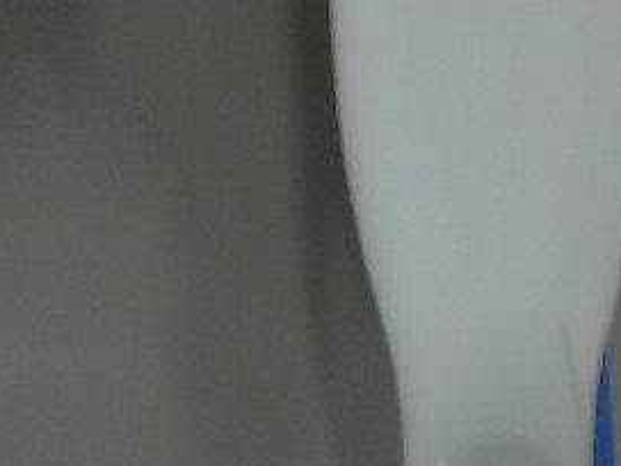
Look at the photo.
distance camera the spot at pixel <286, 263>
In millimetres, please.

203 millimetres.

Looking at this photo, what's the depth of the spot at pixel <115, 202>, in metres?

The camera is 0.205 metres from the spot at pixel <115, 202>.

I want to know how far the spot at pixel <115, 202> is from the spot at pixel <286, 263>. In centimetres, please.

roughly 3.5 centimetres

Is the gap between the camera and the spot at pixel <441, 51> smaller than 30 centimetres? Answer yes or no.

yes

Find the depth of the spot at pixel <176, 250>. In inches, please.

Approximately 8.1 inches.

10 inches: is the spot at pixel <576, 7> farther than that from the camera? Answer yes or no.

no

